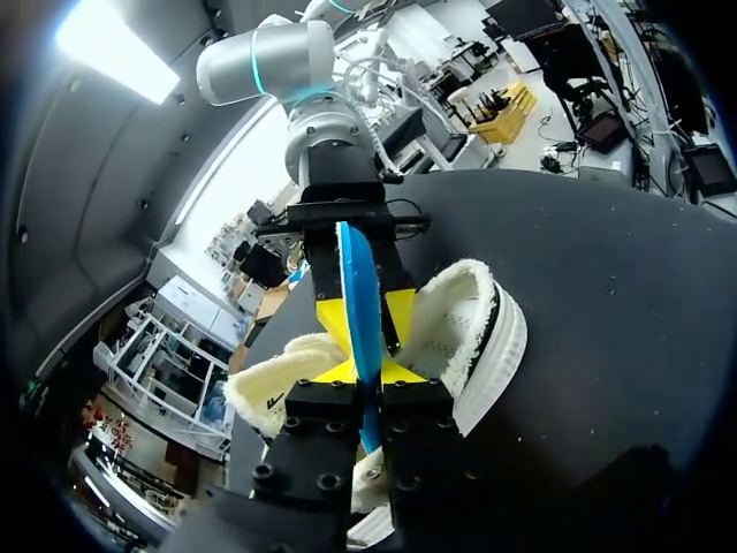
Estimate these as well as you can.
So how far away from us is the blue insole seen at x=355, y=278 in this picture? Tell me briefly.
Looks like 8.2 cm.
between the spot at x=387, y=149 and the spot at x=519, y=369 which is further from camera
Tell me briefly.
The spot at x=387, y=149 is deeper.
What's the distance to the spot at x=295, y=220 from the camera position? Tell me briefly.
Maybe 16.0 cm.
What is the distance between the camera and the spot at x=399, y=179? Tell me briefly.
Roughly 23.5 cm.
